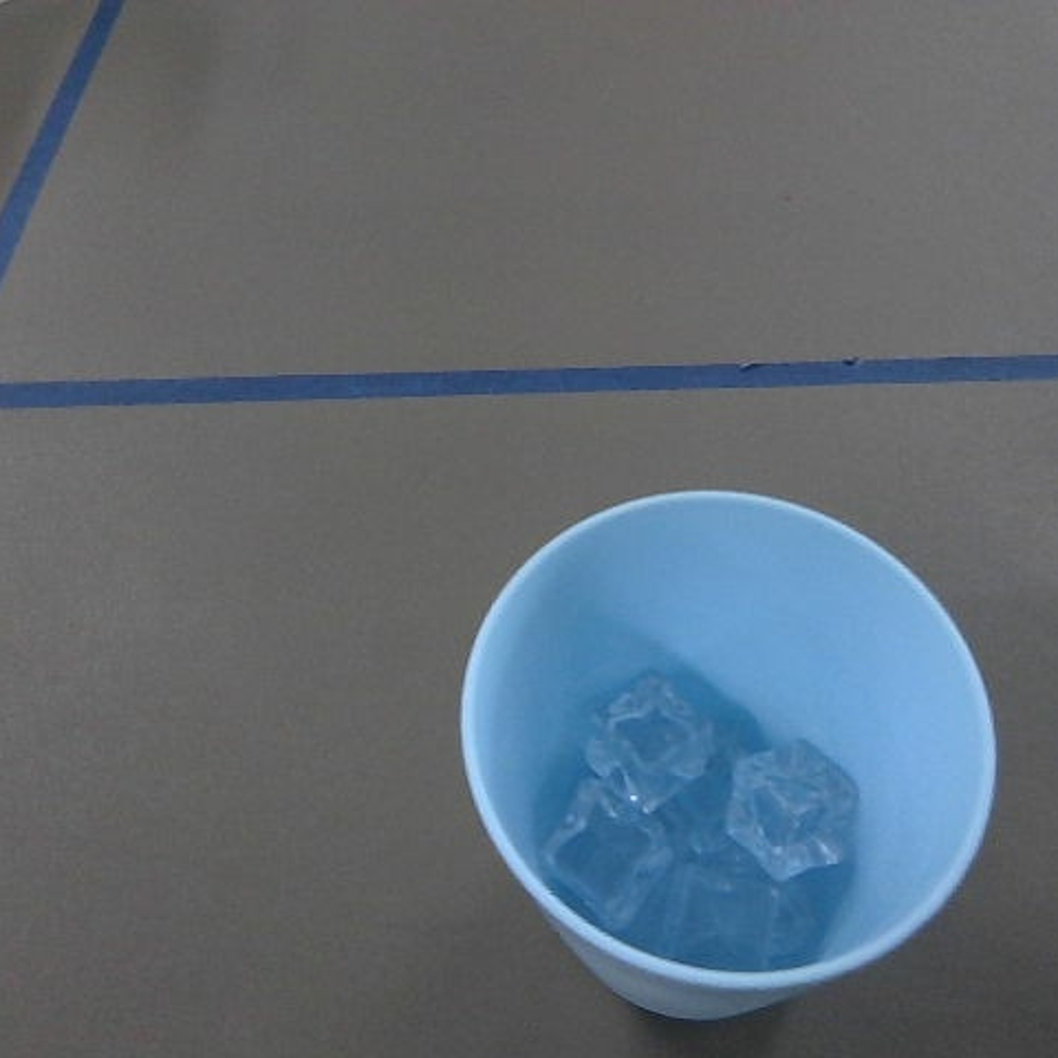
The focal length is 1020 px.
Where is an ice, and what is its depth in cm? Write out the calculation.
Pixel: (790, 803)
Edges: (727, 831), (855, 788)
Size in pixels = sqrt((855 - 727)^2 + (831 - 788)^2) = 135 px
True size: about 2.5 cm
Distance = focal length * true size / size in pixels = 1020 * 2.5 / 135 = 18.9 cm
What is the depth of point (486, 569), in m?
0.262
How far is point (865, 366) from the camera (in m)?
0.304
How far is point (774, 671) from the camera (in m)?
0.195
